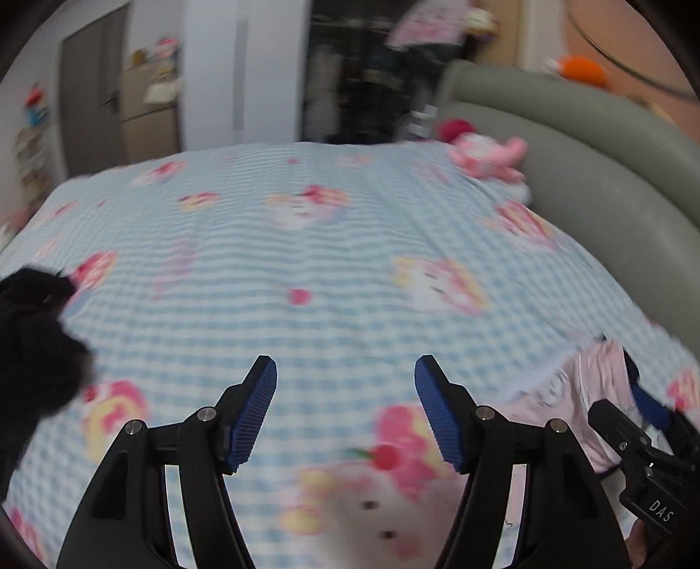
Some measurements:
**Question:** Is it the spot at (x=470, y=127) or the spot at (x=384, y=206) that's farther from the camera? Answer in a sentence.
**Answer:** Of the spot at (x=470, y=127) and the spot at (x=384, y=206), the camera is farther from the spot at (x=470, y=127).

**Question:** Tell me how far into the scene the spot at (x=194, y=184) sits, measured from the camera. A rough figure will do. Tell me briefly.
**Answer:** The camera depth at the spot at (x=194, y=184) is 67 centimeters.

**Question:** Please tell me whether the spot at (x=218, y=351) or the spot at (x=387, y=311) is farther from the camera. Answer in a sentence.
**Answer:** Looking at the spot at (x=218, y=351) and the spot at (x=387, y=311), the one further back is the spot at (x=387, y=311).

